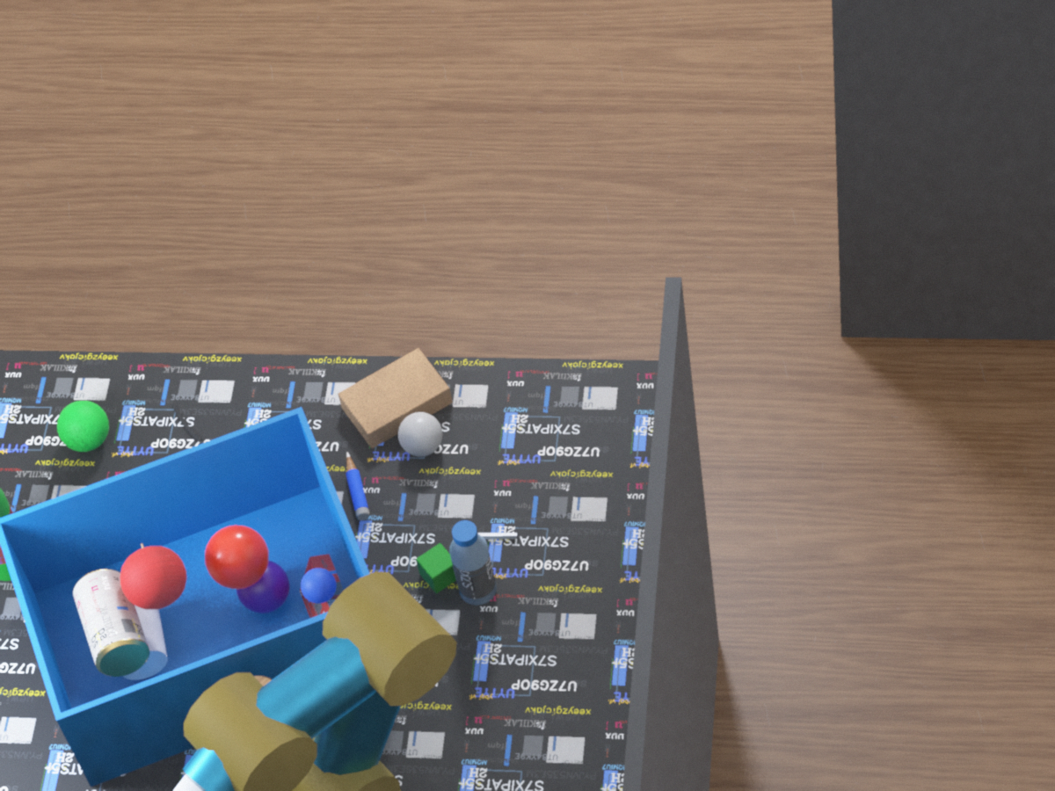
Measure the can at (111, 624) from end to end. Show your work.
Physical span ≈ 13.3 cm
Endpoints: (93, 571), (128, 673)
Span in pixels = √((128 - 93)² + (673 - 571)²) = 108 px
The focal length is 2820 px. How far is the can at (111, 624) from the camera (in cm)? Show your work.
Depth = focal length × physical span / span in pixels = 2820 × 13.3 / 108 = 347.3 cm
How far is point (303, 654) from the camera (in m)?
3.353
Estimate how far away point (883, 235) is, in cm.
434.8
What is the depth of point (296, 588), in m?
3.535
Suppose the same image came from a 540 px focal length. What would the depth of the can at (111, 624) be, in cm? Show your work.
Depth = focal length × physical span / span in pixels = 540 × 13.3 / 108 = 66.5 cm
